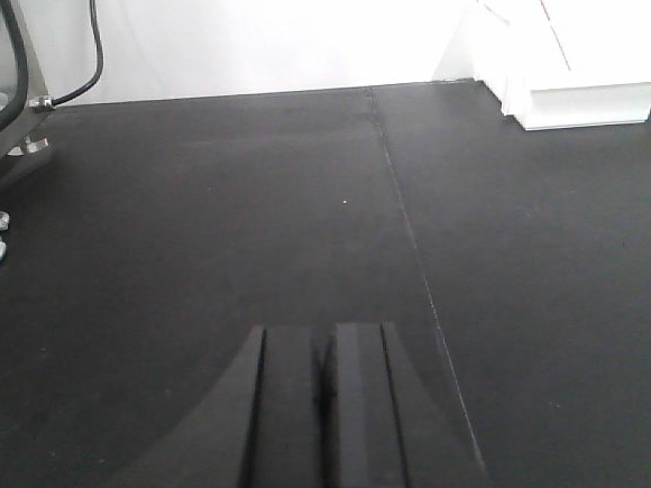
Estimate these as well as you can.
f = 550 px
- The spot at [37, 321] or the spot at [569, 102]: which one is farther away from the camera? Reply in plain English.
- It would be the spot at [569, 102].
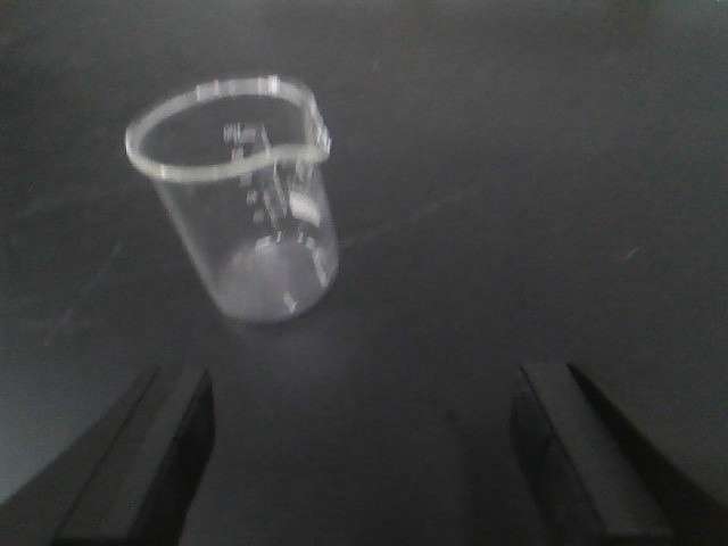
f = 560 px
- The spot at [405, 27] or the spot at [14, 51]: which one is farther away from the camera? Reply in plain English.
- It would be the spot at [14, 51].
